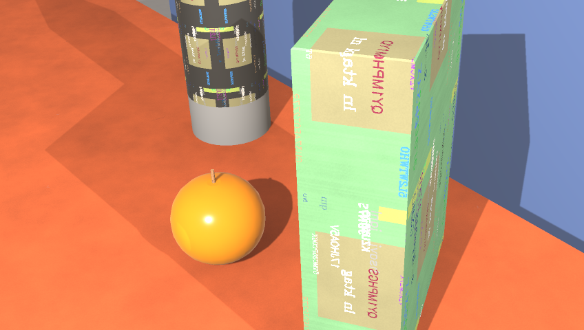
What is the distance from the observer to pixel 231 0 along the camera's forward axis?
59.3 cm

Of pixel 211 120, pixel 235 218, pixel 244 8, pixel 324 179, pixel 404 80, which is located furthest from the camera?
pixel 211 120

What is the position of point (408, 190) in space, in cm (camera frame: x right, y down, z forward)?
(5.5, 1.2, 34.1)

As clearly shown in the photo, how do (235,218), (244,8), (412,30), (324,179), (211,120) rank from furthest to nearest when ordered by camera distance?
(211,120), (244,8), (235,218), (324,179), (412,30)

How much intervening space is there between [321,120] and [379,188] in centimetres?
4.3

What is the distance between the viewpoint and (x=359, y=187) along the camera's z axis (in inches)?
13.71

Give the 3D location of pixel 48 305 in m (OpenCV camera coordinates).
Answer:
(-0.168, 0.097, 0.496)

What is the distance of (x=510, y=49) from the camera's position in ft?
2.399

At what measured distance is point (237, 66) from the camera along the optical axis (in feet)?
2.052

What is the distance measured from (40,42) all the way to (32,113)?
0.639 feet

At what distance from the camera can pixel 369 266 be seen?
37.3 centimetres

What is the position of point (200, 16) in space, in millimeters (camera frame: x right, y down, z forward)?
(-76, -124, 600)

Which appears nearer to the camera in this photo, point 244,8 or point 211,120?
point 244,8

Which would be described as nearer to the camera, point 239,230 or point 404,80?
point 404,80

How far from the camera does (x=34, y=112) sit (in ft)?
2.421

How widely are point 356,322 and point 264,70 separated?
1.029 ft

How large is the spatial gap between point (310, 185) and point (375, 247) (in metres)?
0.046

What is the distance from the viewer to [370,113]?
324 millimetres

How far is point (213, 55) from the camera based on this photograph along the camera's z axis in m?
0.617

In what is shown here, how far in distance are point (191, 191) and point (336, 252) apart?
0.158 metres

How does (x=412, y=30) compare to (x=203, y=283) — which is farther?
(x=203, y=283)

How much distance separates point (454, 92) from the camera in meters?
0.458

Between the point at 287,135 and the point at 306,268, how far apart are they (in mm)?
300
